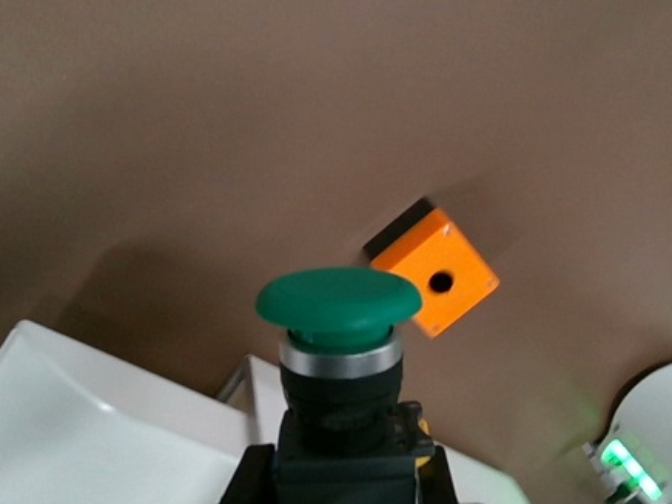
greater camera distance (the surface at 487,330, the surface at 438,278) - the surface at 487,330
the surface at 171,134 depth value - 0.449 m
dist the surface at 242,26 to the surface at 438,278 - 0.240 m
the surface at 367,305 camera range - 0.131 m
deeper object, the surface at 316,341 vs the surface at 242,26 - the surface at 242,26
